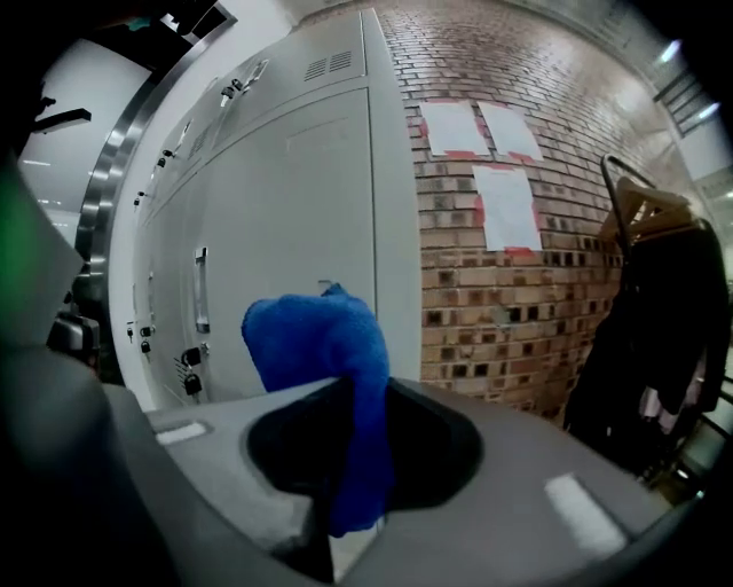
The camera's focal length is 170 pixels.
> Say the depth of the blue cloth at pixel (326,355). Report lengths in inches.
~4.3 inches
> Estimate how far from the lens the door at pixel (299,241) is. Report lengths in inches.
~5.6 inches
> Measure the spot at pixel (401,137) to the brick wall at pixel (504,229), straight line. Report lengths in inches.
~21.3 inches
> Which is nearer to the camera, would you say: the spot at pixel (376,181) or the brick wall at pixel (504,229)?
The spot at pixel (376,181)
> Estimate the camera's range to the spot at pixel (401,137). Report lengths in inches.
~4.6 inches
> how about the spot at pixel (372,195), is it farther than 10 inches from the camera
Return a boolean.
False
> I'm trying to figure out if the spot at pixel (512,234) or the spot at pixel (417,256) is closer to the camera. Which?
The spot at pixel (417,256)
